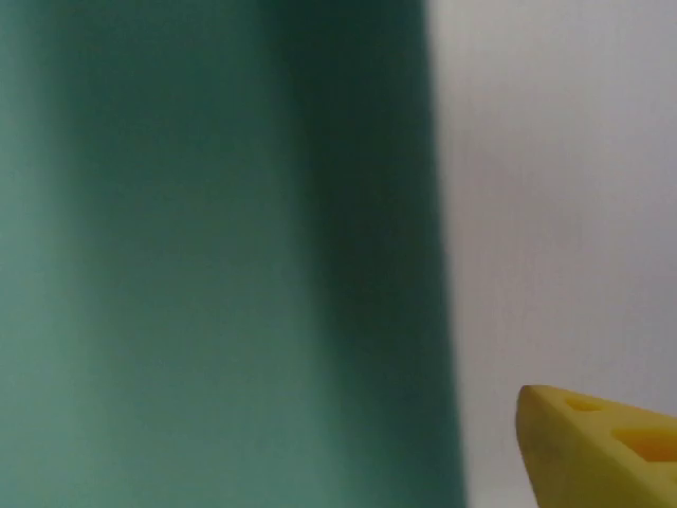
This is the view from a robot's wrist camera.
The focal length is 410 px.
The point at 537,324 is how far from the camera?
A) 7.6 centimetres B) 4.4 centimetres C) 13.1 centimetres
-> C
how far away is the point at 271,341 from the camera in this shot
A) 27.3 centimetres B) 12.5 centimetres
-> B
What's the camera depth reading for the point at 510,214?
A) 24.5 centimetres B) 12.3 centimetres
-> B
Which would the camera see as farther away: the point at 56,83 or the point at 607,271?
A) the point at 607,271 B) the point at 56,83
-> A
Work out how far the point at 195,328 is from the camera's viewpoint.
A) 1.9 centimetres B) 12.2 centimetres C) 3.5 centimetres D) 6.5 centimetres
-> B
